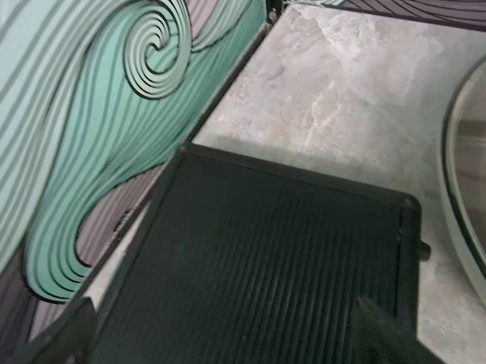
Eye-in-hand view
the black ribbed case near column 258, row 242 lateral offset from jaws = 3 cm to the right.
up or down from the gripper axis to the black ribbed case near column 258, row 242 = Down.
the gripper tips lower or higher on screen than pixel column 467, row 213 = Lower.
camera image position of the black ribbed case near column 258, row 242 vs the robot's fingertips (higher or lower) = Higher.
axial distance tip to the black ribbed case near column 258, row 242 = 10 cm.
